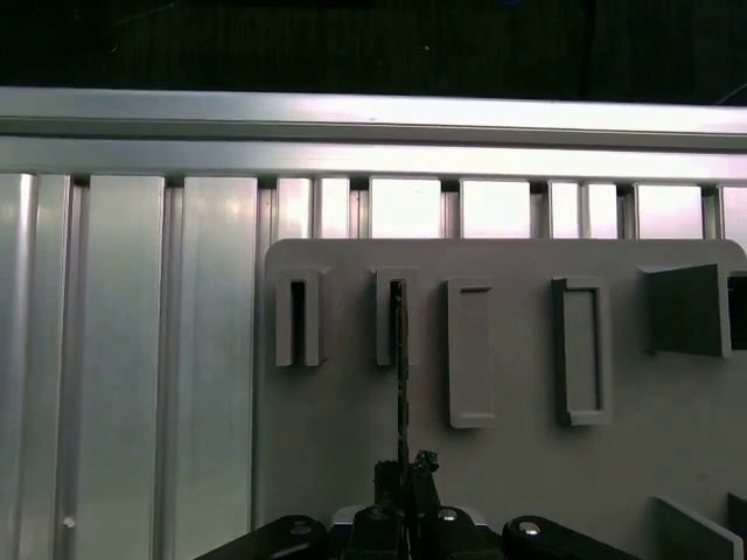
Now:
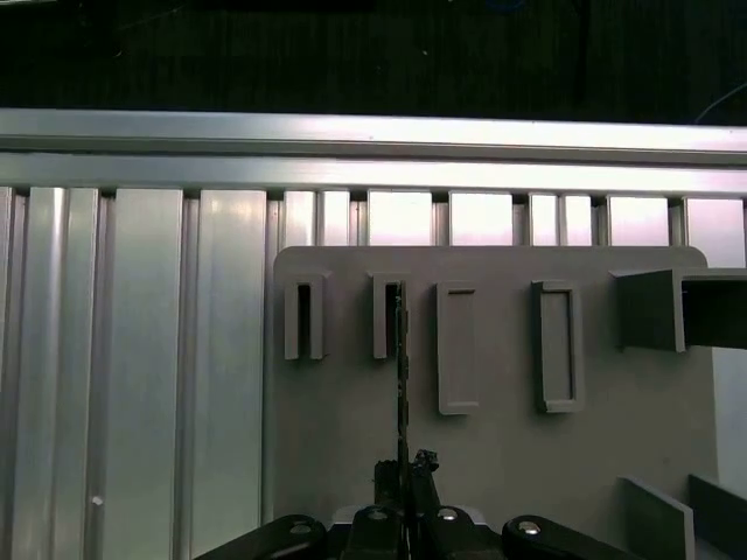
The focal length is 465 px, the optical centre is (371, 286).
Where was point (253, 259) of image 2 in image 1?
[243, 253]
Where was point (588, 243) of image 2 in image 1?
[614, 236]
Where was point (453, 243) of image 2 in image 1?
[464, 235]
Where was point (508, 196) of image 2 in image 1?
[525, 184]
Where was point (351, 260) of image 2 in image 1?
[351, 255]
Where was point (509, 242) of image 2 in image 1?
[526, 234]
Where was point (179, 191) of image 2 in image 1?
[160, 179]
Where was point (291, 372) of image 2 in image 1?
[284, 380]
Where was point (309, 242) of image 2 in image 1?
[305, 234]
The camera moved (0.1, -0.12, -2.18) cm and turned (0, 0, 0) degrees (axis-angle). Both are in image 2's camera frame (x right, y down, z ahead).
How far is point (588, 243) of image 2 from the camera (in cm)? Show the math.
Match in image 1: (614, 236)
Lens distortion: small
With the camera's turn undone = (614, 236) rotated by (0, 0, 0) degrees = (614, 236)
Disparity in x = 614 - 588 = 26 px
Pixels from centre = 614 - 371 = 243 px
Depth = (focal length * move right - pixels from centre * move ahead) / disparity = (465 * 0.1 - 243 * (-2.18)) / 26 = (46.5 - (-529.74)) / 26 = 576.24 / 26 = 22.2 cm
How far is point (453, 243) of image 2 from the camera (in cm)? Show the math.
Match in image 1: (464, 235)
Lens distortion: small
With the camera's turn undone = (464, 235) rotated by (0, 0, 0) degrees = (464, 235)
Disparity in x = 464 - 453 = 11 px
Pixels from centre = 464 - 371 = 93 px
Depth = (focal length * move right - pixels from centre * move ahead) / disparity = (465 * 0.1 - 93 * (-2.18)) / 11 = (46.5 - (-202.74)) / 11 = 249.24 / 11 = 22.7 cm
